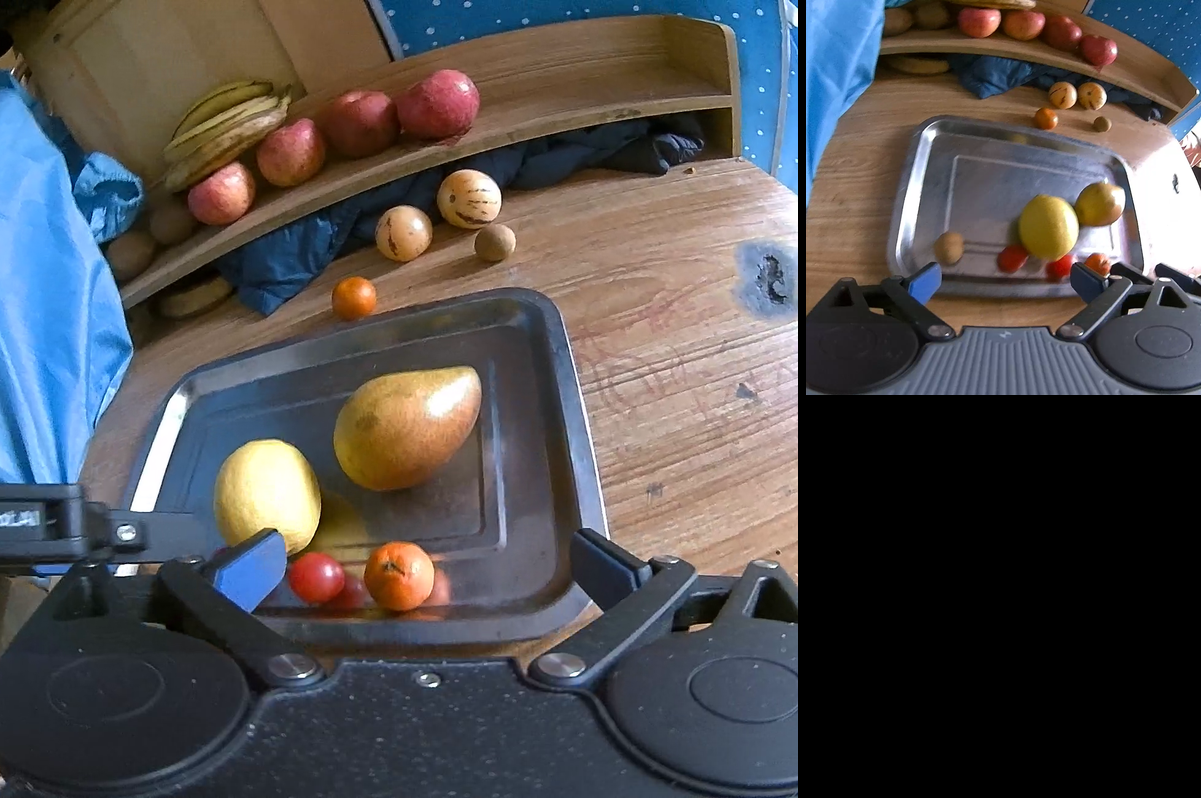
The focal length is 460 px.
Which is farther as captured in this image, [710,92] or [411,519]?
[710,92]

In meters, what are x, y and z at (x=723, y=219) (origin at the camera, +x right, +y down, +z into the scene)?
(0.238, -0.139, 0.261)

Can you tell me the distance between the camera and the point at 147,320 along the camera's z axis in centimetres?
47.7

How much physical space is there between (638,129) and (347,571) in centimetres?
41.0

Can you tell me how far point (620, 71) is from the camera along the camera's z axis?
0.337 metres

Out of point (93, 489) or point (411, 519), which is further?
point (93, 489)

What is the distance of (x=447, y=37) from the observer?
33.5 centimetres

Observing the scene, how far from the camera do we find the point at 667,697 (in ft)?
0.135

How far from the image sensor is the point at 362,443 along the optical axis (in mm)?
198

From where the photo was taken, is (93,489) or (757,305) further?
(93,489)

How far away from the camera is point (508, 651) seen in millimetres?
159

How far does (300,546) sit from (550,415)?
0.449 feet

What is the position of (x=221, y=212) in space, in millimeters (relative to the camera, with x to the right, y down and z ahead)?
(-161, -169, 367)

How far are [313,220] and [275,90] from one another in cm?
16.6

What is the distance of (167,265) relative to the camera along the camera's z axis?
1.312ft

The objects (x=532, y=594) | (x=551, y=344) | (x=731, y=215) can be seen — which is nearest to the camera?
(x=532, y=594)

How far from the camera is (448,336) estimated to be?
0.922 feet

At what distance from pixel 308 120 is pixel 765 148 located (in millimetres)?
505

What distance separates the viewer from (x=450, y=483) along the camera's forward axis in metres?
0.220

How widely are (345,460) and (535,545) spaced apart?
93 millimetres

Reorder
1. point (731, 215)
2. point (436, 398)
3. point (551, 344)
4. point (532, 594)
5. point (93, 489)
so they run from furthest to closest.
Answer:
point (93, 489) → point (731, 215) → point (551, 344) → point (436, 398) → point (532, 594)

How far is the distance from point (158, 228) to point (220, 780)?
0.489 meters

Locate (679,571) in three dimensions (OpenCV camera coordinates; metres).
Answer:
(0.057, 0.035, 0.076)
